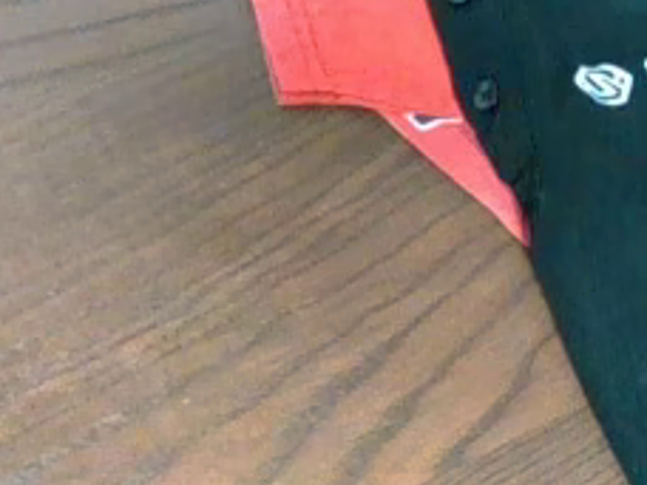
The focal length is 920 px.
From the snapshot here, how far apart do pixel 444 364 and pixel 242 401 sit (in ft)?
0.234

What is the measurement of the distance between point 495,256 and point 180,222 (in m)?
0.115

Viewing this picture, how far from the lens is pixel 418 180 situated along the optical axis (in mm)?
349

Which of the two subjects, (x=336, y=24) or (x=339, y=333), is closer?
(x=339, y=333)

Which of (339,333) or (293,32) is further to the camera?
(293,32)

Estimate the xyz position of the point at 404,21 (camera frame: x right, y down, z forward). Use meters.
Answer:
(0.033, -0.086, 0.364)

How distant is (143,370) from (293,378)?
0.051 m

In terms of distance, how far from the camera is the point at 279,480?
0.310 meters

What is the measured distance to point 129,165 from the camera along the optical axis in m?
0.349

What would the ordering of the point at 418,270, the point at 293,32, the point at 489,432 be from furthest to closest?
the point at 293,32, the point at 418,270, the point at 489,432

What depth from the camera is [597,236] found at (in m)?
0.324

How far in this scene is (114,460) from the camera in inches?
12.26

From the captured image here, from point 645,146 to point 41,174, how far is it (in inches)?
8.65

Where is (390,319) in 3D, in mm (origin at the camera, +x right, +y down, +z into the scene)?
(25, 28, 330)

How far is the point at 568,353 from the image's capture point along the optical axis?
1.063ft

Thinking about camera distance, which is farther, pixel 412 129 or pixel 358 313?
pixel 412 129

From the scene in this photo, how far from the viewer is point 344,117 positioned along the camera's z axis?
35.8cm

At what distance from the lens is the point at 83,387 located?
0.320 m

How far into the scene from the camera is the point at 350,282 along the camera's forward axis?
0.335 m

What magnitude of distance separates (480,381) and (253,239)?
0.096 metres

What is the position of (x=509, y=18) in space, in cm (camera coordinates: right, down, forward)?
(7.2, -8.6, 35.2)

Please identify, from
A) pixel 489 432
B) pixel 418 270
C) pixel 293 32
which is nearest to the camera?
pixel 489 432

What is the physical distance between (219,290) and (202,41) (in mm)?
101
